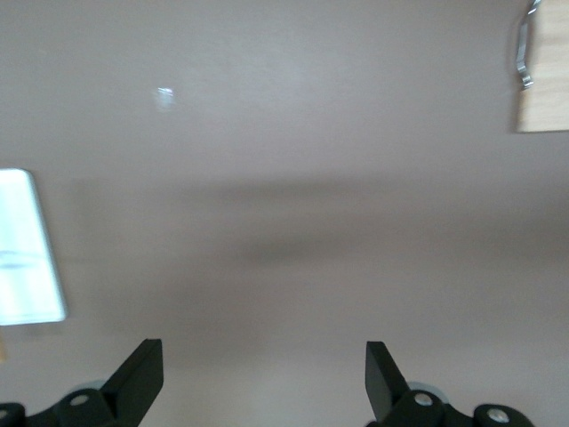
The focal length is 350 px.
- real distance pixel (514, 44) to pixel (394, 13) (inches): 6.8
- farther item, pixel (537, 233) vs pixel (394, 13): pixel (537, 233)
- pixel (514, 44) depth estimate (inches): 18.5
